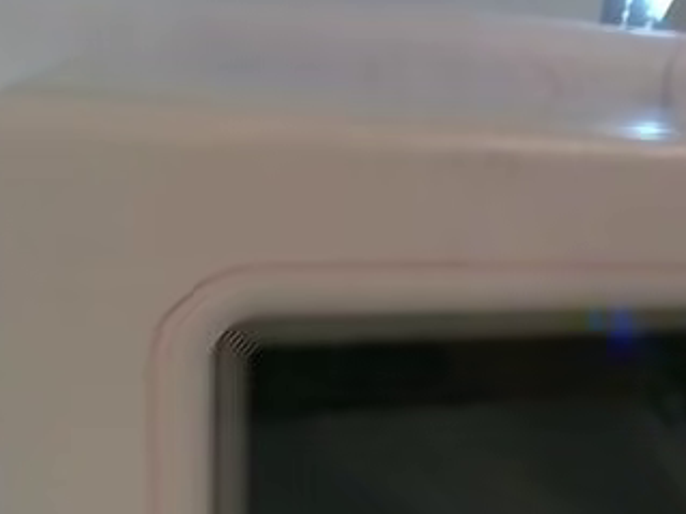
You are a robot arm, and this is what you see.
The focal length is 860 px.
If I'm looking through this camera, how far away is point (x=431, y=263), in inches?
9.0 inches.
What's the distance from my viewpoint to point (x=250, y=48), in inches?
20.7 inches.
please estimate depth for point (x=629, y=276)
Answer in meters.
0.243 meters.
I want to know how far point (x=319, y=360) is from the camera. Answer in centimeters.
23.3 centimeters.
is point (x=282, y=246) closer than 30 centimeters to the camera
Yes.
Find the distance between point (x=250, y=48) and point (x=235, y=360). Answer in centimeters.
33.6 centimeters.
